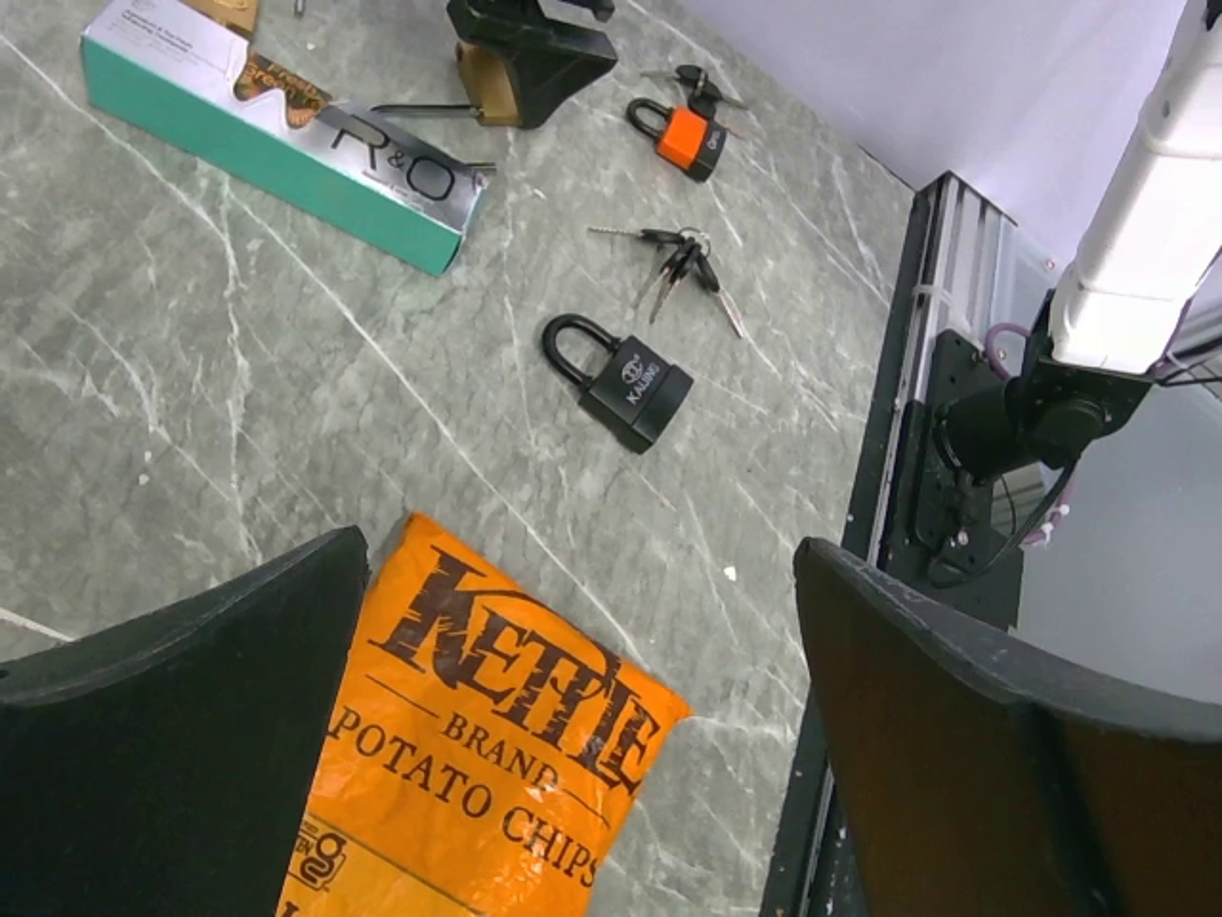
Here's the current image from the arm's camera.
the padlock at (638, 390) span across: 2 in
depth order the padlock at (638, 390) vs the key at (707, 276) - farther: the key
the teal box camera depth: 13 in
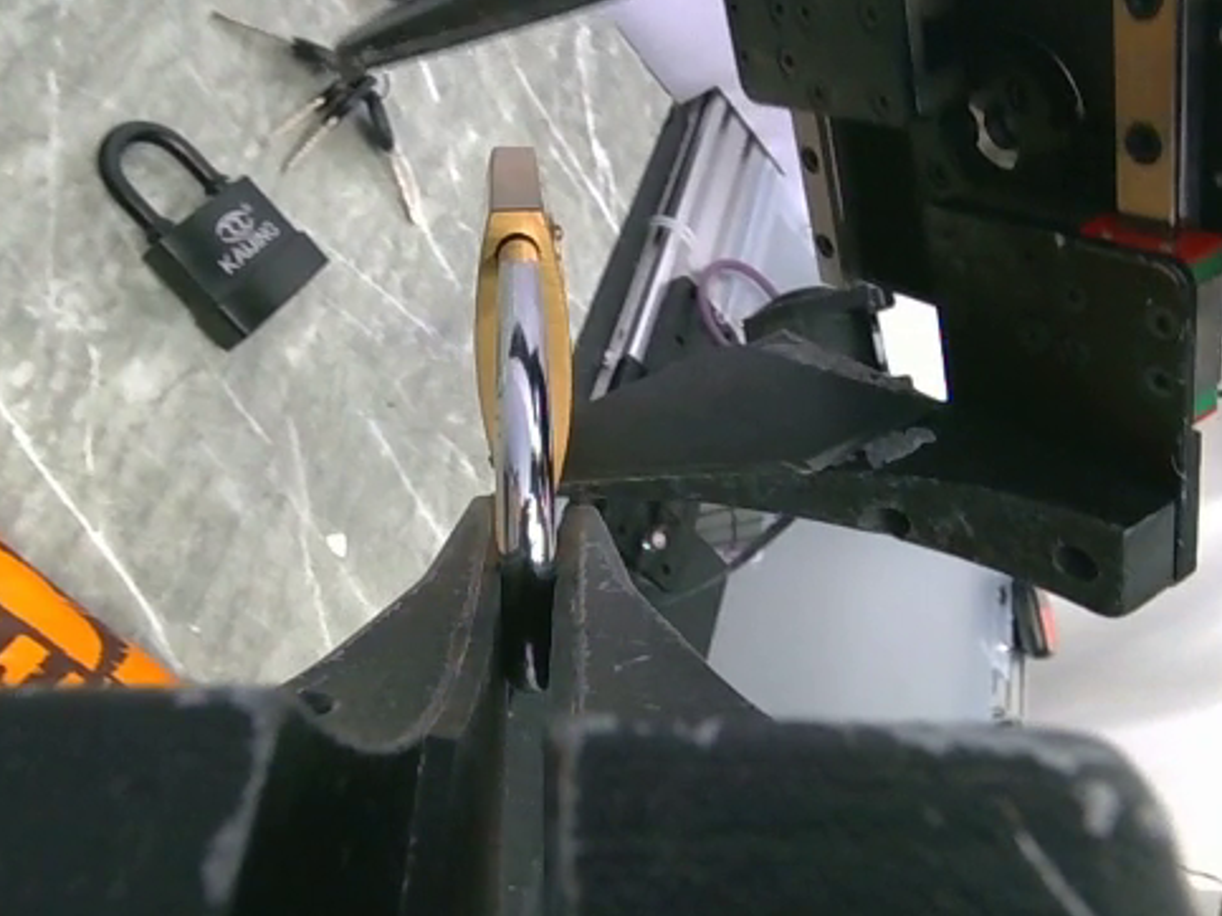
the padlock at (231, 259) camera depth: 15 in
